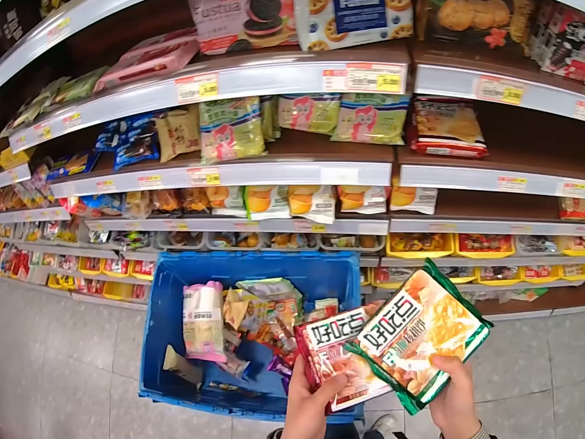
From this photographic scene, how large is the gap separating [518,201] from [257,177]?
0.586 meters

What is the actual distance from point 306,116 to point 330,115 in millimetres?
46

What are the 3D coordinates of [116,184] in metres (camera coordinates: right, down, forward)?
(-0.403, -0.081, 0.627)

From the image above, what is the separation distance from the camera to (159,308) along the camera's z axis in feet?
2.685

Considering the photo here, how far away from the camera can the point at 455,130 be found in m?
0.478

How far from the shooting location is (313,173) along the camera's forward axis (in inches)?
21.77

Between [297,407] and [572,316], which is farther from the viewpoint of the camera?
[572,316]

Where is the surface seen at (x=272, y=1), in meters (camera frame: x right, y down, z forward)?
(-0.047, -0.296, 0.358)

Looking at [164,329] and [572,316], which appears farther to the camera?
[572,316]

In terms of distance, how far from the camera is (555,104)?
1.027ft

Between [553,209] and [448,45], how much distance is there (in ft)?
1.688

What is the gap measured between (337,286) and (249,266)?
273 mm

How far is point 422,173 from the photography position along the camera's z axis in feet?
1.657

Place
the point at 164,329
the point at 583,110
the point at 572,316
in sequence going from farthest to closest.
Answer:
the point at 572,316, the point at 164,329, the point at 583,110

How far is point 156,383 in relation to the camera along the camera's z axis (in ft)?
2.393

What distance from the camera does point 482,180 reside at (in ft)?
1.592

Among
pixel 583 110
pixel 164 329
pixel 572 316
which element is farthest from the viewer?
pixel 572 316

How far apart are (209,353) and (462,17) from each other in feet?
3.092

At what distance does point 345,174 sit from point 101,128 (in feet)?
1.929

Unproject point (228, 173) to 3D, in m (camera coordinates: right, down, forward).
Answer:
(-0.122, -0.086, 0.584)

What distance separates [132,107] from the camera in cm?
61.9

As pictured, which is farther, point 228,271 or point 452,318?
point 228,271

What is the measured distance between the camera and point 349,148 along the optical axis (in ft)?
1.788
